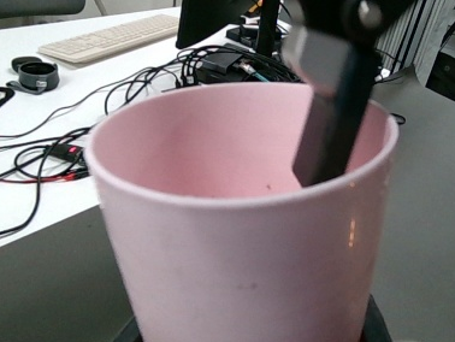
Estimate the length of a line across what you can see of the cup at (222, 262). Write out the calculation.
True span ≈ 5.6 cm
Endpoints: (118, 262), (374, 262)
Span in the image = 374 - 118 = 256 px
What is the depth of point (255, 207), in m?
0.079
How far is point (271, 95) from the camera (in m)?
0.136
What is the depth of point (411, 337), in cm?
62.0
